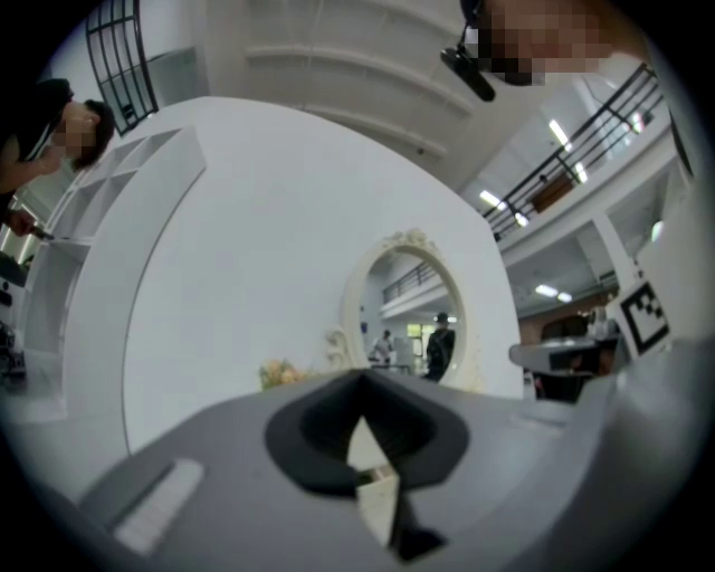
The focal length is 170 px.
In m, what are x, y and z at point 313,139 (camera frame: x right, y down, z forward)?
(-0.289, -0.927, 0.848)

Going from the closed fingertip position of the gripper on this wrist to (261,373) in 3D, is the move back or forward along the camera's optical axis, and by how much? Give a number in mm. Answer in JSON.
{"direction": "forward", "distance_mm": 220}

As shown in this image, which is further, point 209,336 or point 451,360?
point 451,360

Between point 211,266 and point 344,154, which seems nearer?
point 211,266

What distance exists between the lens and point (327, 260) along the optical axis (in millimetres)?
578

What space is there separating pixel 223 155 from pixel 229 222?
0.541 metres

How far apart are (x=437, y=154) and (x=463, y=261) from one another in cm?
511.4

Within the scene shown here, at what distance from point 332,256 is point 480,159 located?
17.069ft

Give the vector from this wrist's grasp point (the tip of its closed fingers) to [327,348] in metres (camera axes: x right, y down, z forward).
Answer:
(-0.099, 0.129, 0.360)

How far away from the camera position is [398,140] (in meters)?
3.636

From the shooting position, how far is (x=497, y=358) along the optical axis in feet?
2.102

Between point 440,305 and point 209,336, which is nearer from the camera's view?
point 209,336

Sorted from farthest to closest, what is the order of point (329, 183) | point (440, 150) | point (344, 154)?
1. point (440, 150)
2. point (344, 154)
3. point (329, 183)

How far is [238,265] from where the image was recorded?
48.8cm

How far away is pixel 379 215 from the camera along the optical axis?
730 millimetres

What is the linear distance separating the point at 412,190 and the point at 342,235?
59.1 cm

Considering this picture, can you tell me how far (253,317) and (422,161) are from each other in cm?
567.2

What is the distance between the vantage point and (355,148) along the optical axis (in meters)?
0.920

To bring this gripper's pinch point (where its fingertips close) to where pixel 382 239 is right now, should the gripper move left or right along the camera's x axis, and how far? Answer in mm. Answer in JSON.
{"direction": "right", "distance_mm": 80}

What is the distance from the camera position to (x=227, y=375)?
1.208 ft

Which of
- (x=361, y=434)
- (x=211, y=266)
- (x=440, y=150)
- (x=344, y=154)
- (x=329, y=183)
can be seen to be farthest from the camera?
(x=440, y=150)

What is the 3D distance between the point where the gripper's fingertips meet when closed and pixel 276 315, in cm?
44.3

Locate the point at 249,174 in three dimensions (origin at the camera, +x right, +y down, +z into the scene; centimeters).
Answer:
(-51.5, -52.3, 62.8)

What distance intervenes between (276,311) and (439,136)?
5.693 m

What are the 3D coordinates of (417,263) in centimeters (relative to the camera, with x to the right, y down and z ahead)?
(25.7, -9.9, 72.0)

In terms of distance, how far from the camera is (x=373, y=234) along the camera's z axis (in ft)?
2.225

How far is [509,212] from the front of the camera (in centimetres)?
300.5
